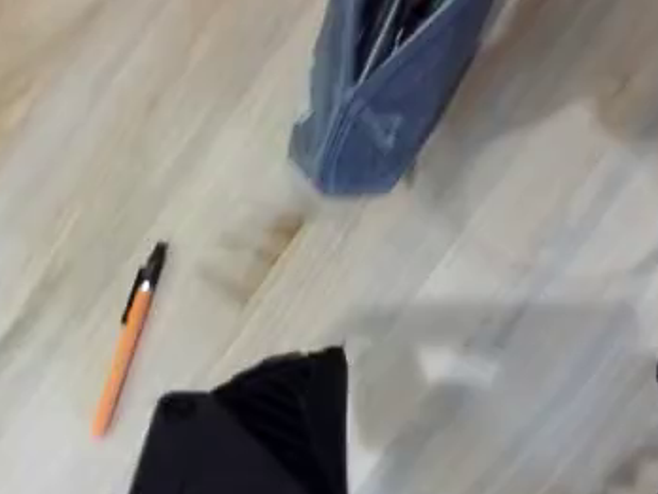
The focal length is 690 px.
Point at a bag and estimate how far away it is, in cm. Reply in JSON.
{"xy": [382, 82], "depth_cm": 38.6}
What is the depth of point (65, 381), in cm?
49.4
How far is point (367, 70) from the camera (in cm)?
39.6
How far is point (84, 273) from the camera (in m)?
0.497
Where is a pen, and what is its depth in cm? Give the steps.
Position in the image: (127, 335)
Endpoints: (95, 433), (159, 243)
Apparent size = √((159 − 95)² + (433 − 243)²) = 200 px
Real size ≈ 14.0 cm
Depth = focal length × real size / apparent size = 690 × 14.0 / 200 = 48.3 cm
